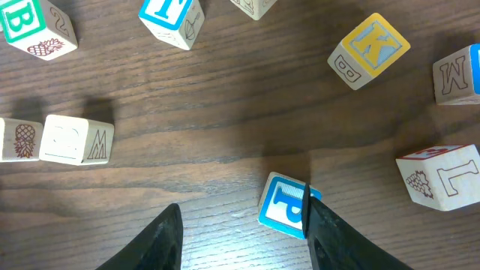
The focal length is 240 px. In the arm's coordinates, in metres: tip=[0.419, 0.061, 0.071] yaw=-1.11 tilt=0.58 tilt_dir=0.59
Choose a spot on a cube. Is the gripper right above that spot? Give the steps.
Cube: pixel (282, 196)
Going straight down, the gripper lands at: (246, 198)
Error right in the image ≈ 0.021 m
Error up in the image ≈ 0.005 m
Image right, in the arm's axes = (cos(yaw), sin(yaw)) = (cos(-1.11), sin(-1.11)) = (0.445, -0.896)
Image up, in the arm's axes = (-sin(yaw), cos(yaw)) = (0.896, 0.445)
Move = error right × image right + error up × image up = 0.021 × (0.445, -0.896) + 0.005 × (0.896, 0.445) = (0.014, -0.017) m
Goal = tip + move = (0.419, 0.061) + (0.014, -0.017) = (0.433, 0.044) m
Length of the move = √(0.014² + (-0.017)²) = 0.022 m
Lined up (within 0.02 m)? 0.022 ≥ 0.02, so no
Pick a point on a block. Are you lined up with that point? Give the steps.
Block: pixel (372, 47)
Going straight down, the gripper lands at: (246, 198)
Error right in the image ≈ 0.076 m
Error up in the image ≈ 0.092 m
Image right, in the arm's axes = (cos(yaw), sin(yaw)) = (cos(-1.11), sin(-1.11)) = (0.445, -0.896)
Image up, in the arm's axes = (-sin(yaw), cos(yaw)) = (0.896, 0.445)
Move = error right × image right + error up × image up = 0.076 × (0.445, -0.896) + 0.092 × (0.896, 0.445) = (0.116, -0.027) m
Goal = tip + move = (0.419, 0.061) + (0.116, -0.027) = (0.535, 0.034) m
Length of the move = √(0.116² + (-0.027)²) = 0.119 m
Lined up (within 0.02 m)? 0.119 ≥ 0.02, so no
